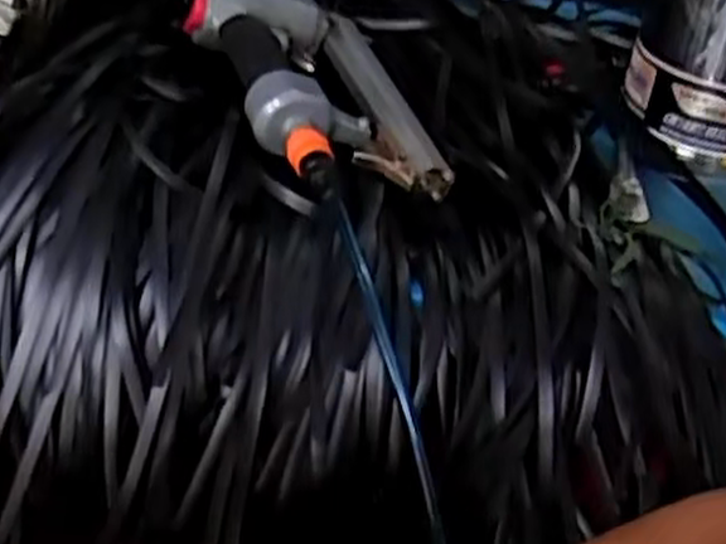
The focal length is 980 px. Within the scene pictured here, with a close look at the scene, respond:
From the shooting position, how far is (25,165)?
0.636 m

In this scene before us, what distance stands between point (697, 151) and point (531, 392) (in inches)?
12.60

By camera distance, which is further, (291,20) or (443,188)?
(291,20)

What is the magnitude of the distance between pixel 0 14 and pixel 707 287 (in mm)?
484

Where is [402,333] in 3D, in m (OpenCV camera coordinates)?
(0.025, 0.038, 0.616)

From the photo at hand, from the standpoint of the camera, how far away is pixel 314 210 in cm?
60.3

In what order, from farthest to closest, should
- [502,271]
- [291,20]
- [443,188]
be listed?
[291,20], [443,188], [502,271]

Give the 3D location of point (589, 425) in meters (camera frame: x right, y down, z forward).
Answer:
(0.141, 0.095, 0.602)

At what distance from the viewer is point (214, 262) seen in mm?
610

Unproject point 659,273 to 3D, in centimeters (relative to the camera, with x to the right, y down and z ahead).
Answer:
(20.2, 0.1, 65.6)

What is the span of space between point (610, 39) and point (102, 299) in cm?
59.0

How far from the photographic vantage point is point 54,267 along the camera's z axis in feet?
2.056

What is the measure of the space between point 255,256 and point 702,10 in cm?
43.5

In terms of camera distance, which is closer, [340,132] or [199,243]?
[199,243]

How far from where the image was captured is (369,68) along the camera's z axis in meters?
0.784

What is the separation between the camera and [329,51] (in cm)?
79.2

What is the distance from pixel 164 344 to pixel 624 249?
11.94 inches

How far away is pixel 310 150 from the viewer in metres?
0.622

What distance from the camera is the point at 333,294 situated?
23.45 inches

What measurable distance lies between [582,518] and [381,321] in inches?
7.01

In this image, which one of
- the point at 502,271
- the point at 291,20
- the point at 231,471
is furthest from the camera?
the point at 291,20

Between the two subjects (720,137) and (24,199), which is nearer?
(24,199)

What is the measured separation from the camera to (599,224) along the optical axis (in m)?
0.660
